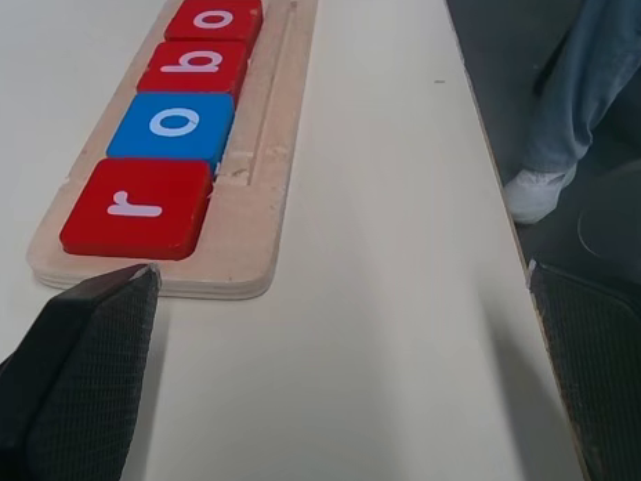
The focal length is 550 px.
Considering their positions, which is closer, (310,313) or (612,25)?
(310,313)

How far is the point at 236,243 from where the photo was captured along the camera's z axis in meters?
0.125

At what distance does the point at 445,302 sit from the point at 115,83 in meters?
0.136

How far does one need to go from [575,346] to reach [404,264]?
0.049 m

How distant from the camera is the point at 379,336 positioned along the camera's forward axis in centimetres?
11.9

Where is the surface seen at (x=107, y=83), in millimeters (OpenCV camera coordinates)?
(-75, -55, 187)

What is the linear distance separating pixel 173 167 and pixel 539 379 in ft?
0.317

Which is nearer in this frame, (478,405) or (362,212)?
(478,405)

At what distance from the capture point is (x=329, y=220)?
14.3 cm

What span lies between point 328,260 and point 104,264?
5.2 centimetres

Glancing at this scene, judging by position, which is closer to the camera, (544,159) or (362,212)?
(362,212)

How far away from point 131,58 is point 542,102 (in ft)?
3.255

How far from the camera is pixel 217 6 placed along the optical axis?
8.02 inches

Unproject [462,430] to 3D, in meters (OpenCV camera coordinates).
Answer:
(0.027, 0.037, 0.106)

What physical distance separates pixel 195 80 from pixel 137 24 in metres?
0.071

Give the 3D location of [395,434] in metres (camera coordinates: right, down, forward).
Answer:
(0.014, 0.037, 0.105)

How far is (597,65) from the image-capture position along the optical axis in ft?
3.105

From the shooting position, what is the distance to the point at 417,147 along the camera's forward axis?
16.4cm

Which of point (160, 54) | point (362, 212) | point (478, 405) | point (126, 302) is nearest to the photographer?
point (126, 302)

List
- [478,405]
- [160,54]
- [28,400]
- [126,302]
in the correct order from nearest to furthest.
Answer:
[28,400] → [126,302] → [478,405] → [160,54]

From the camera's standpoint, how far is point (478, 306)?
0.411ft

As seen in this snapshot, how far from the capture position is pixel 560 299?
0.095 metres

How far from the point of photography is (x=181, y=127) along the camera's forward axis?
0.483 feet
